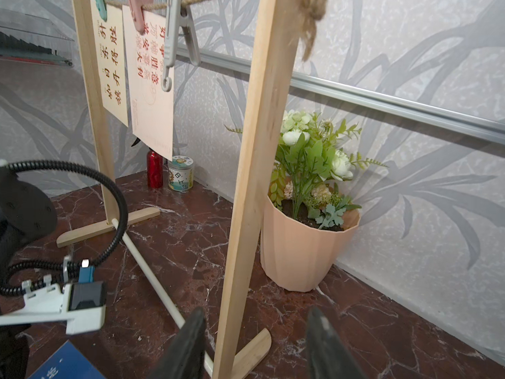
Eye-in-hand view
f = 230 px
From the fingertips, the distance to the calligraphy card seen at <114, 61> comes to 36.2 cm.
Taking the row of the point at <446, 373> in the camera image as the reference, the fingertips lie above it.
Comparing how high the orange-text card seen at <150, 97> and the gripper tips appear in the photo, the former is higher.
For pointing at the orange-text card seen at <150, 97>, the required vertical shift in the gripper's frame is up.
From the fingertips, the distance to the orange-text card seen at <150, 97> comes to 25.7 cm.
